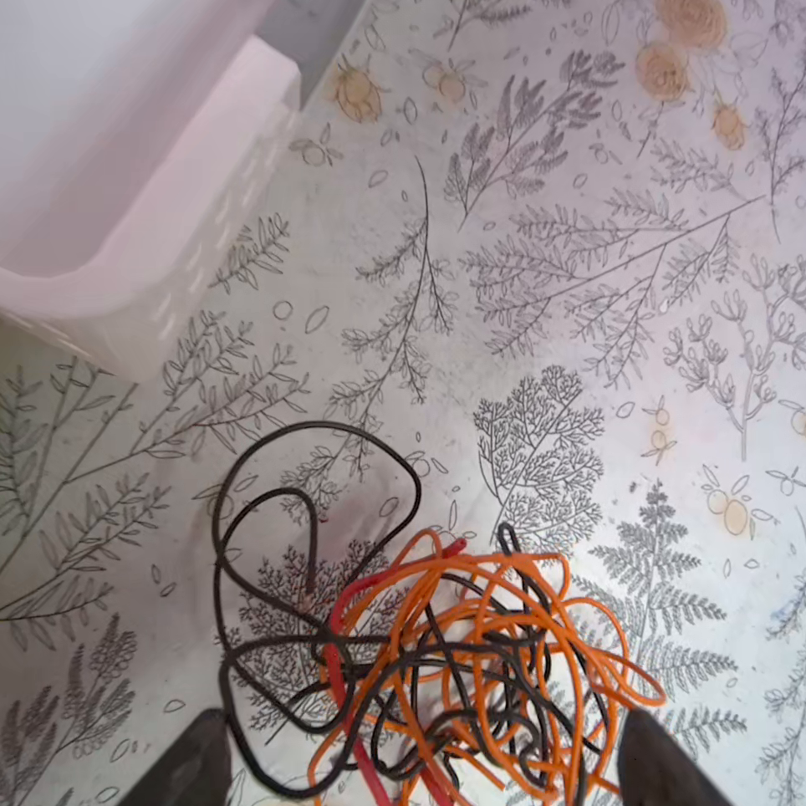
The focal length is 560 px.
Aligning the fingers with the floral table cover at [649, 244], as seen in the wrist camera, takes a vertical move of 4.3 cm up.
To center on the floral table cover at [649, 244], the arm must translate right.
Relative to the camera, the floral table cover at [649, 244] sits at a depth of 23.4 cm.
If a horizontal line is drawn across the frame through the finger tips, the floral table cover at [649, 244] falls above it.
